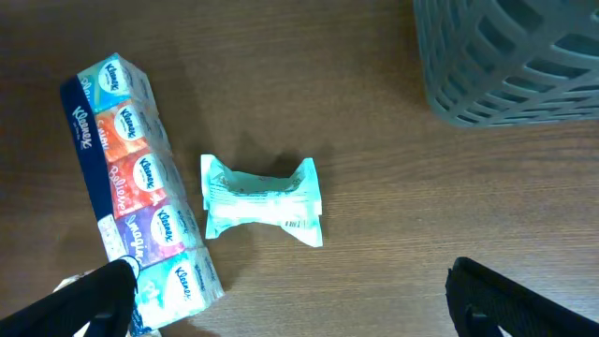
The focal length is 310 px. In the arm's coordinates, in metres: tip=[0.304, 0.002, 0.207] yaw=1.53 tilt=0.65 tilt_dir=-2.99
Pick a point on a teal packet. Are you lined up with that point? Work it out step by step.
Teal packet: at (248, 197)
Spot straight below the gripper: (329, 241)
Error right in the picture ≈ -0.069 m
Error up in the picture ≈ 0.039 m
Picture right, in the arm's axes = (cos(yaw), sin(yaw)) = (cos(1.53), sin(1.53)) = (0.041, 0.999)
Picture up, in the arm's axes = (-sin(yaw), cos(yaw)) = (-0.999, 0.041)
Move = error right * picture right + error up * picture up = -0.069 * (0.041, 0.999) + 0.039 * (-0.999, 0.041) = (-0.042, -0.067) m
New position = tip + move = (0.304, 0.002) + (-0.042, -0.067) = (0.262, -0.065) m
Length of the move = sqrt((-0.042)^2 + (-0.067)^2) = 0.079 m
Lined up (within 0.02 m)? 0.079 >= 0.02, so no
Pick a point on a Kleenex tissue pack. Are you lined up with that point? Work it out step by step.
Kleenex tissue pack: at (148, 228)
Spot straight below the gripper: (329, 241)
Error right in the picture ≈ -0.162 m
Error up in the picture ≈ 0.011 m
Picture right, in the arm's axes = (cos(yaw), sin(yaw)) = (cos(1.53), sin(1.53)) = (0.041, 0.999)
Picture up, in the arm's axes = (-sin(yaw), cos(yaw)) = (-0.999, 0.041)
Move = error right * picture right + error up * picture up = -0.162 * (0.041, 0.999) + 0.011 * (-0.999, 0.041) = (-0.018, -0.161) m
New position = tip + move = (0.304, 0.002) + (-0.018, -0.161) = (0.286, -0.159) m
Length of the move = sqrt((-0.018)^2 + (-0.161)^2) = 0.162 m
Lined up (within 0.02 m)? 0.162 >= 0.02, so no
